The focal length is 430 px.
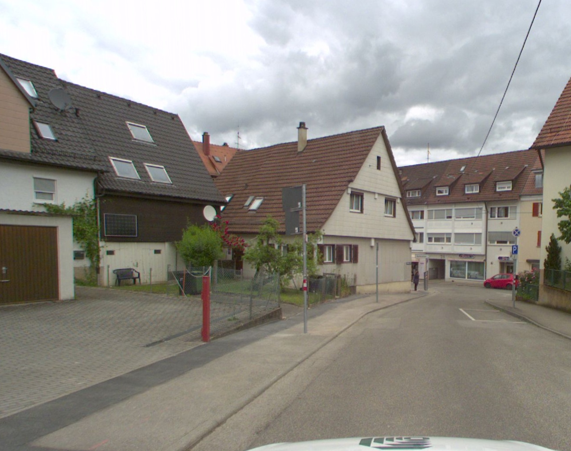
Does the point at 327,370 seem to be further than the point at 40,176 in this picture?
No

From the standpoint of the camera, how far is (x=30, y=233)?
13880 millimetres

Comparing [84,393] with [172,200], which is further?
[172,200]

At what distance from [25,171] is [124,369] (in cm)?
1689

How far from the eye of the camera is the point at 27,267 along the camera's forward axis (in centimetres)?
1374

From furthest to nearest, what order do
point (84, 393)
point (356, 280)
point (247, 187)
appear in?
1. point (247, 187)
2. point (356, 280)
3. point (84, 393)

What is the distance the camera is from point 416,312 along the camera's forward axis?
54.3ft

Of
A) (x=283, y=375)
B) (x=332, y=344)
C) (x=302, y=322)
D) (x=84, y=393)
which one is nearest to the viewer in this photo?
(x=84, y=393)

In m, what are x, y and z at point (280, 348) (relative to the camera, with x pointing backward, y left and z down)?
(-8.70, 0.04, 2.43)

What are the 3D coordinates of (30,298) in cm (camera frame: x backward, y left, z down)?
(-1378, 674, 209)

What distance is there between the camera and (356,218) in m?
25.1

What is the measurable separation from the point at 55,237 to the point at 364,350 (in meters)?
10.0

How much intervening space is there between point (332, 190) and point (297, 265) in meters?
6.79

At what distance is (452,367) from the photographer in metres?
6.39

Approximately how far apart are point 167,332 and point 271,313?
3145mm

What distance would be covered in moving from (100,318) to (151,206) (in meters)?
13.7

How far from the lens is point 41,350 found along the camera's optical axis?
8.40 metres

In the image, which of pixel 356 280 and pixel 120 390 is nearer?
pixel 120 390

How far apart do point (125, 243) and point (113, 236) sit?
0.77 metres

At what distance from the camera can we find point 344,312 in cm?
1579

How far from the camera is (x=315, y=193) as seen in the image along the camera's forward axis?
25.7m

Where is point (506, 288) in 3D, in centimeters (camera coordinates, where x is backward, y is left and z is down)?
(-3877, -2186, 604)

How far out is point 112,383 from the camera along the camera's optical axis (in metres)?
6.03
